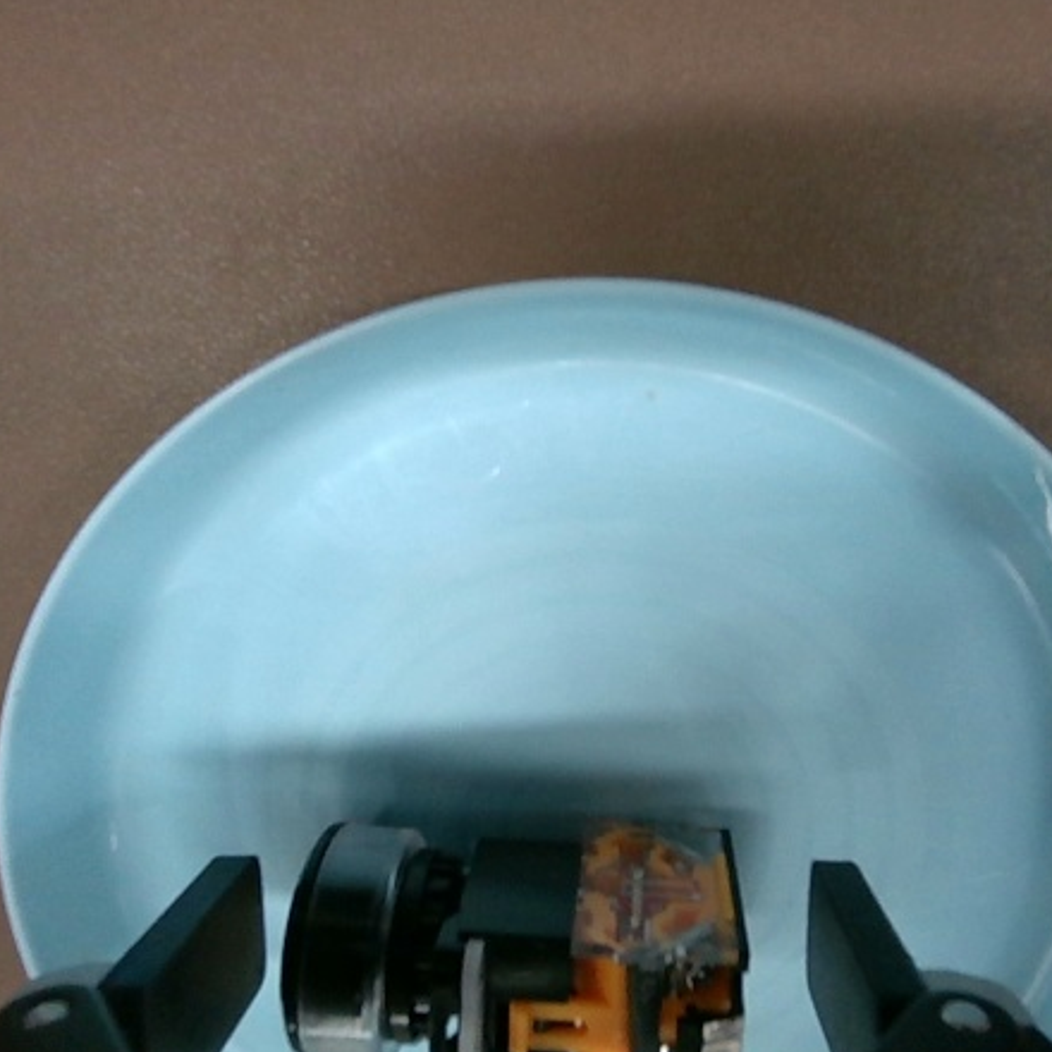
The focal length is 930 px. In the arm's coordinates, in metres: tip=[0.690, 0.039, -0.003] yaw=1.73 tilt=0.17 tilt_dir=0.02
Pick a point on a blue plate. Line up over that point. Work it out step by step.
Blue plate: pixel (610, 431)
Going straight down, the gripper lands at: (535, 910)
Error right in the picture ≈ 0.015 m
Error up in the picture ≈ 0.085 m
Picture right, in the arm's axes = (cos(yaw), sin(yaw)) = (cos(1.73), sin(1.73)) = (-0.159, 0.987)
Picture up, in the arm's axes = (-sin(yaw), cos(yaw)) = (-0.987, -0.159)
Move = error right × picture right + error up × picture up = 0.015 × (-0.159, 0.987) + 0.085 × (-0.987, -0.159) = (-0.086, 0.001) m
Target = tip + move = (0.690, 0.039) + (-0.086, 0.001) = (0.604, 0.040) m
Distance to move = √((-0.086)² + 0.001²) = 0.086 m
Lined up already (within 0.02 m)? 0.086 ≥ 0.02, so no
